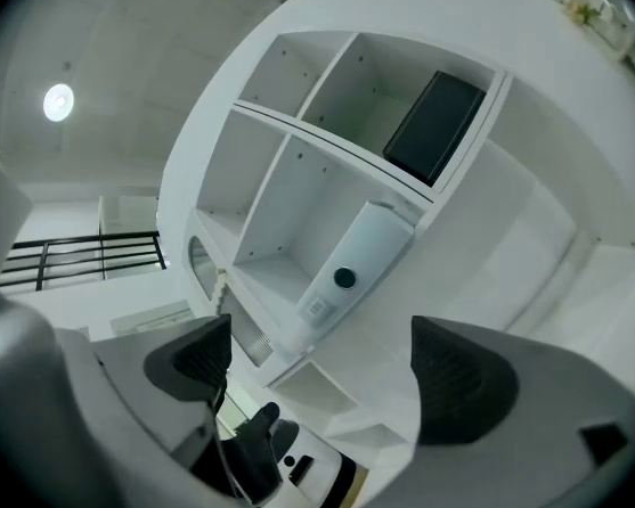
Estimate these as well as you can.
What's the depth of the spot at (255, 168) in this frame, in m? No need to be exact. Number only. 0.66
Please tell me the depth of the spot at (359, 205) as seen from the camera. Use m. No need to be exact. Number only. 0.51
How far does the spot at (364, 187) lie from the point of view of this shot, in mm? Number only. 495
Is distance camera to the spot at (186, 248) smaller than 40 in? yes
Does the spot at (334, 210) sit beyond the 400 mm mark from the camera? yes
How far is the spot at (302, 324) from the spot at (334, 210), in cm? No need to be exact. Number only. 40
